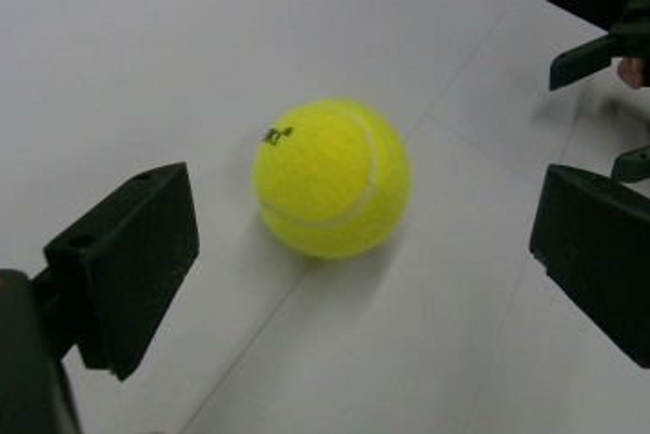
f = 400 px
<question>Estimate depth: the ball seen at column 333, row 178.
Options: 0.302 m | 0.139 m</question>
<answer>0.139 m</answer>
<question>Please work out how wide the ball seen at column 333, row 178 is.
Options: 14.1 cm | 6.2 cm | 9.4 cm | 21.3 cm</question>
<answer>6.2 cm</answer>
